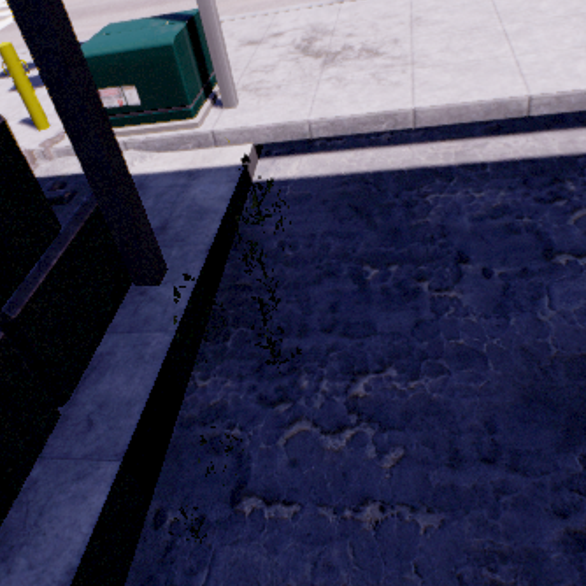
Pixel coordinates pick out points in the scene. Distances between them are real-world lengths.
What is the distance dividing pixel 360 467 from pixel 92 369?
227 centimetres

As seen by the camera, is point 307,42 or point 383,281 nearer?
point 383,281

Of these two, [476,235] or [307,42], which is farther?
[307,42]

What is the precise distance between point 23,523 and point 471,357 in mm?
3494

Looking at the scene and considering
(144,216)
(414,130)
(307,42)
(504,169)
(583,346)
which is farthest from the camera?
(307,42)

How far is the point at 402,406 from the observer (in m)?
4.37

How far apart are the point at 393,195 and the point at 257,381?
2.82 m

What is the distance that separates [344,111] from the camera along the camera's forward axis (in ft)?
22.7

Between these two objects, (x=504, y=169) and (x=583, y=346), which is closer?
(x=583, y=346)

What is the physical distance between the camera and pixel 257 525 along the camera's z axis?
387 cm

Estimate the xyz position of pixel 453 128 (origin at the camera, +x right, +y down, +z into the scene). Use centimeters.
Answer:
(199, -203, 714)

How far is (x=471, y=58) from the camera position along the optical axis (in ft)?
24.6

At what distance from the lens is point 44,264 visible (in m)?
4.06

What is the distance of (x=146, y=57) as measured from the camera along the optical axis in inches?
271

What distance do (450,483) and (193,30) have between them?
6.37m

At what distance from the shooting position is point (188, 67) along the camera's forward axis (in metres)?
7.19

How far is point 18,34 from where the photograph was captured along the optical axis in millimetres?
15066

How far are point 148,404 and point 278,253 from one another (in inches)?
94.8

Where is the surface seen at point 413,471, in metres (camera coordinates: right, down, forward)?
(0.85, 1.27, 3.97)

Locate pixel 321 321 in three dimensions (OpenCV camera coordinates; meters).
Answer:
(0.26, 0.28, 5.16)

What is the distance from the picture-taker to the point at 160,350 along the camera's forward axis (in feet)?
14.9

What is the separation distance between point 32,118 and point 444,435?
7328 mm

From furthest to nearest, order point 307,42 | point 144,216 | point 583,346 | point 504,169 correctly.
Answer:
point 307,42
point 504,169
point 144,216
point 583,346
